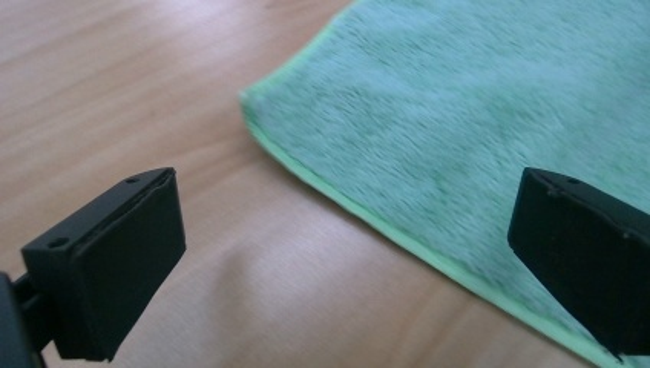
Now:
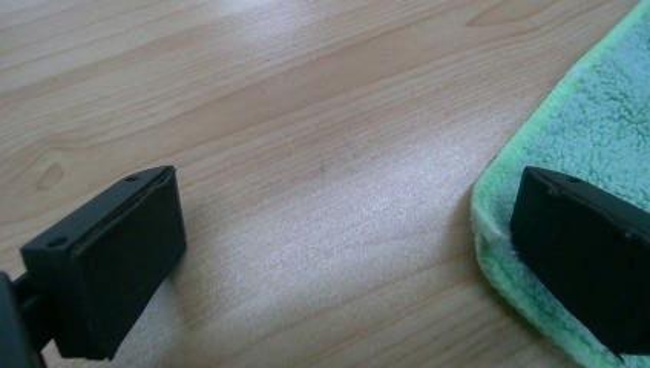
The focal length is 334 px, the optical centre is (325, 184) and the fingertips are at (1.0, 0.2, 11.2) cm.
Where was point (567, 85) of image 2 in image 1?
[329, 32]
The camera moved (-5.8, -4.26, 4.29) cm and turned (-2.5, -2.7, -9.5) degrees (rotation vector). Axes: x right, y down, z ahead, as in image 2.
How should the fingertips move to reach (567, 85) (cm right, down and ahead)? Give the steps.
Same point in image 1: (329, 32)
Lens distortion: small
With the camera's turn undone = (329, 32) rotated by (2.5, 2.7, 9.5) degrees = (372, 18)
Disparity in x = 372 - 567 = -195 px
Pixels from centre = 372 - 325 = 47 px
Depth = (focal length * move right - pixels from centre * move ahead) / disparity = (334 * (-5.8) - 47 * 4.29) / (-195) = (-1937.2 - 201.63) / (-195) = -2138.83 / (-195) = 11.0 cm
Right of the camera = (x - centre x) * depth / focal length = (567 - 325) * 11.0 / 334 = 8.0 cm
Down from the camera = (y - centre y) * depth / focal length = (85 - 184) * 11.0 / 334 = -3.3 cm
Offset = (right, down, depth) - fingertips = (8.0, -3.3, 11.0) - (1.0, 0.2, 11.2) = (7.0, -3.5, -0.2) cm
Between the fingers? no
